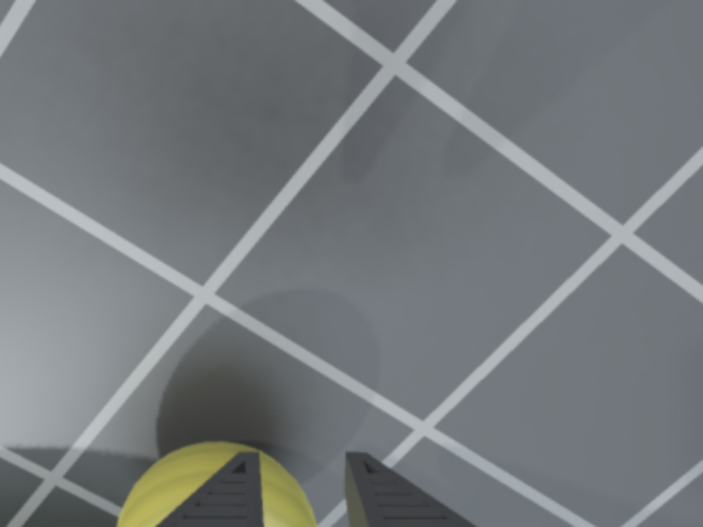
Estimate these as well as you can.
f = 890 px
| jaw alignment to the ball (centimeters) | left: 0.2 and down: 1.8 |
| jaw tip to the spot at <45, 297> distance (centimeters) | 6.1 |
| estimated depth of the ball (centimeters) | 16.2 |
